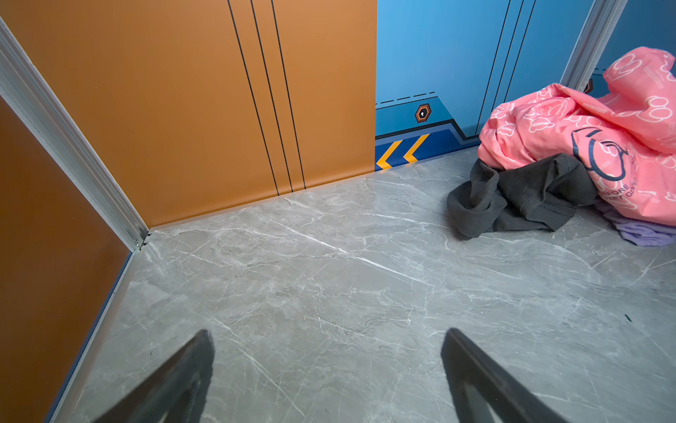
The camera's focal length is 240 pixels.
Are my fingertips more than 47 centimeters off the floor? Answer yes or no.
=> no
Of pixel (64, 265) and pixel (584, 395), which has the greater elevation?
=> pixel (64, 265)
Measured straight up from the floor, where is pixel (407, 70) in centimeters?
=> around 21 centimeters
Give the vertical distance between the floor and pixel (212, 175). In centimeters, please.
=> around 7 centimeters
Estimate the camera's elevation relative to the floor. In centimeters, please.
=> around 33 centimeters
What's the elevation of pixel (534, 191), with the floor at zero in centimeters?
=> around 8 centimeters
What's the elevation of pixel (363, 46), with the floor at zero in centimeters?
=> around 27 centimeters
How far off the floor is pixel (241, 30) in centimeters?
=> around 32 centimeters
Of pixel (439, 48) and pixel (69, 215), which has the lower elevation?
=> pixel (69, 215)
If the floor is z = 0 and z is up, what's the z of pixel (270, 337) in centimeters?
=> around 0 centimeters
